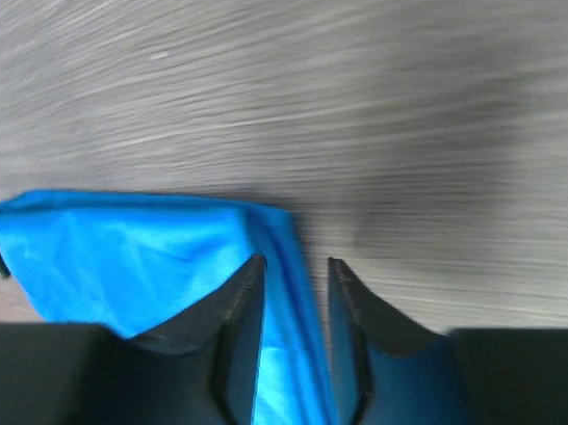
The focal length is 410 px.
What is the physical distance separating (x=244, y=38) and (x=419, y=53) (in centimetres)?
6.1

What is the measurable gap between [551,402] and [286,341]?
16.2 cm

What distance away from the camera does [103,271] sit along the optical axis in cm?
24.2

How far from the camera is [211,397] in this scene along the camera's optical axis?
2.65 inches

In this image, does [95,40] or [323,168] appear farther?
[95,40]

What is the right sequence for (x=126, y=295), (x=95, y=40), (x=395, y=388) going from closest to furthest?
(x=395, y=388) < (x=95, y=40) < (x=126, y=295)

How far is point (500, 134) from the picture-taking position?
0.363 feet

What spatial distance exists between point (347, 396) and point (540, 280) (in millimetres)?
77

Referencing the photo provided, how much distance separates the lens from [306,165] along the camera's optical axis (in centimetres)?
15.0

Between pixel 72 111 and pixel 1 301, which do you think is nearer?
pixel 72 111

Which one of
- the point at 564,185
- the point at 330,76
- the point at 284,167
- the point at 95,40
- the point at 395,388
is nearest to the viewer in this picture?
the point at 395,388

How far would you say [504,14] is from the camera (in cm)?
9.9

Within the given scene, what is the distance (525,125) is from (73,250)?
24.3 centimetres

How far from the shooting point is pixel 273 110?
148 millimetres

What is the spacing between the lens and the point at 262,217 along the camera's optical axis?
0.535 ft

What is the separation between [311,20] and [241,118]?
4.6cm

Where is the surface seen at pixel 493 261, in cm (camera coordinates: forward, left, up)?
(12.7, -6.7, -1.6)

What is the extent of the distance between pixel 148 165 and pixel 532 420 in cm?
19.4

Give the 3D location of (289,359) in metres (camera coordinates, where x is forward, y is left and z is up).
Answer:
(0.189, -0.003, -0.068)

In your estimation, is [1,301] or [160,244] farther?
[1,301]

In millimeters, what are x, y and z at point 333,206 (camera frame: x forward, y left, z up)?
(151, -18, 2)

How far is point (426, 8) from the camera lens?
108 mm

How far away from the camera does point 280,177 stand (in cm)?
15.9
